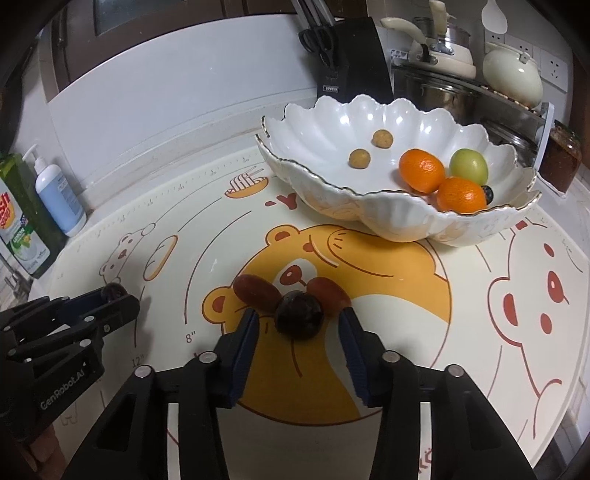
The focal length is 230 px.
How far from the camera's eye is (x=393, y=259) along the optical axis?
15.7cm

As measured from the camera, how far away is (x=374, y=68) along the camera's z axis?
32.7 centimetres

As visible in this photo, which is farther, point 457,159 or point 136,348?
point 457,159

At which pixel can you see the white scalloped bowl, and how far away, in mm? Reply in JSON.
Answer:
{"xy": [306, 129], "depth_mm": 260}

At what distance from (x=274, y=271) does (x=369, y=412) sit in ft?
0.369

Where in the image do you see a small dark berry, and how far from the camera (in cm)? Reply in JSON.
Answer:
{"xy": [488, 193], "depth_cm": 16.1}

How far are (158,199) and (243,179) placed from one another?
0.123 metres

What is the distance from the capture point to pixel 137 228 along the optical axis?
0.229m

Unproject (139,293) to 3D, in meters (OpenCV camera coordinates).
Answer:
(-0.135, 0.044, 0.160)

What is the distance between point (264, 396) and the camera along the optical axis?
0.102 meters

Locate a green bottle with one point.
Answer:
[23,218]

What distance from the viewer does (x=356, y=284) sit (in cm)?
14.7

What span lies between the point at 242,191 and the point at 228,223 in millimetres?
53

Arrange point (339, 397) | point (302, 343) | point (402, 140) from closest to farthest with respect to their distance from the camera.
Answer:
point (339, 397) < point (302, 343) < point (402, 140)

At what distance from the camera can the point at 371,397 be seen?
58mm

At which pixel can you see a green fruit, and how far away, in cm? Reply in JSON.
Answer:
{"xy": [469, 166], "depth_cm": 17.1}

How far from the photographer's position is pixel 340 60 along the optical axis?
30.3cm

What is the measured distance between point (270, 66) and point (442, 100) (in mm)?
367

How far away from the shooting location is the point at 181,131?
34.3cm

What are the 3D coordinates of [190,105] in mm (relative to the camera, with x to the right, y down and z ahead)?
(-187, -244, 328)
